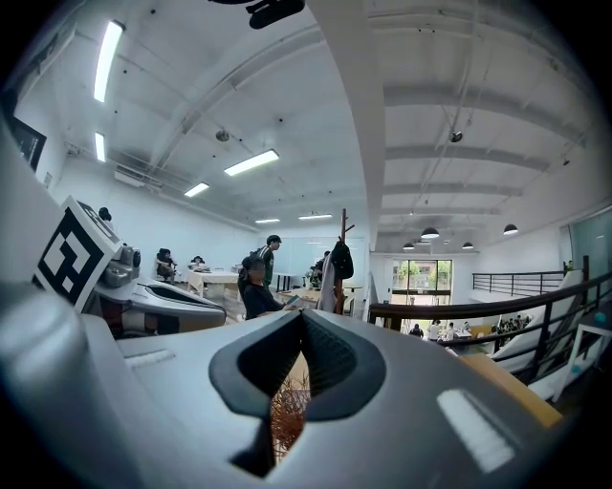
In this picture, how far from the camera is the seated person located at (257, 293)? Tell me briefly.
Close to 1.29 m.
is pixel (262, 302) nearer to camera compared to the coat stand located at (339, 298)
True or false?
False
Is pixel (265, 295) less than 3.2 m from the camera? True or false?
True
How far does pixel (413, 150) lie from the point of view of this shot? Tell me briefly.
Roughly 2.42 m from the viewpoint.
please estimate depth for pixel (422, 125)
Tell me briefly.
I'd say 1.76 m.
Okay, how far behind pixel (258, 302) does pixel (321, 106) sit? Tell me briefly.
About 0.56 m further away.
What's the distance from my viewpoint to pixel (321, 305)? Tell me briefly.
Somewhere near 1.08 m.
